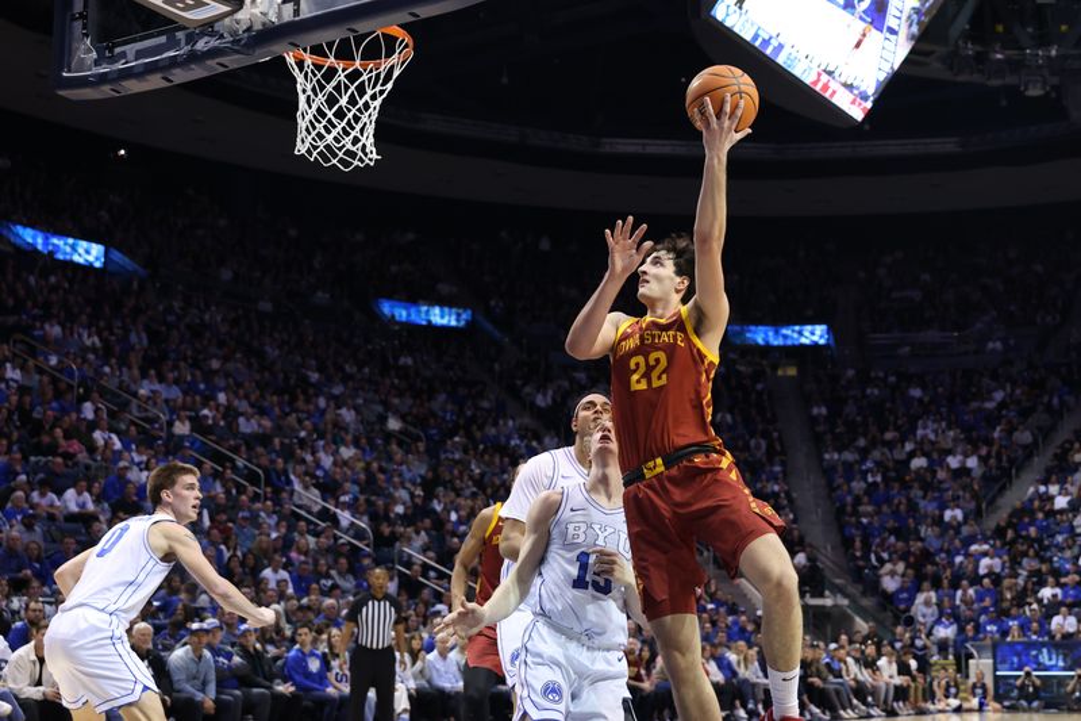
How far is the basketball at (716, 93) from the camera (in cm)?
581.6
